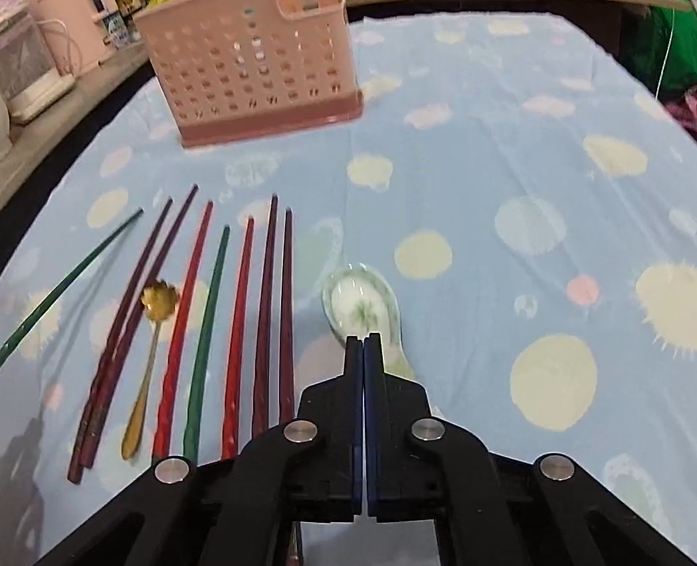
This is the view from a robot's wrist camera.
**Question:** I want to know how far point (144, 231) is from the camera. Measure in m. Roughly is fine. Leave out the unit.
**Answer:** 0.31

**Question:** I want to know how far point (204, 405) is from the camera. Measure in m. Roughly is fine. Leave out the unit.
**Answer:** 0.20

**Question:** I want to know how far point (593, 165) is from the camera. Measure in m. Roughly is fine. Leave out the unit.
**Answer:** 0.25

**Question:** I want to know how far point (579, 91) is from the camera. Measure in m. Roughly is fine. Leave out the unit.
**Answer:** 0.32

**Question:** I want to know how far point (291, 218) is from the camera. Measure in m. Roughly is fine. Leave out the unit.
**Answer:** 0.28

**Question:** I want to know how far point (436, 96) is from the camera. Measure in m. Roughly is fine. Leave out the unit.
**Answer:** 0.35

